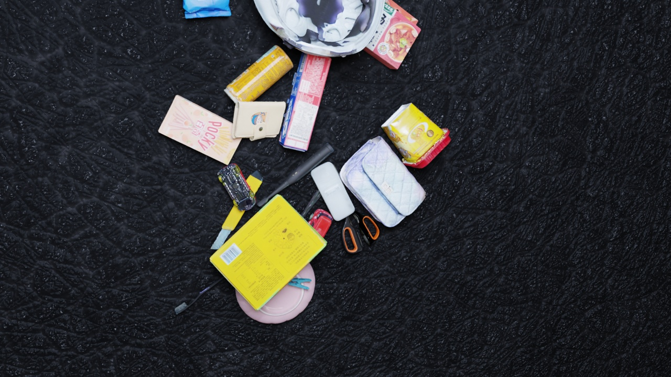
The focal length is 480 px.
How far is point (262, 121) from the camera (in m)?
1.00
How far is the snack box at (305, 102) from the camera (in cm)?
103.8
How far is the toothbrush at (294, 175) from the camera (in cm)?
108.9
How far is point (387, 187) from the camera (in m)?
1.09
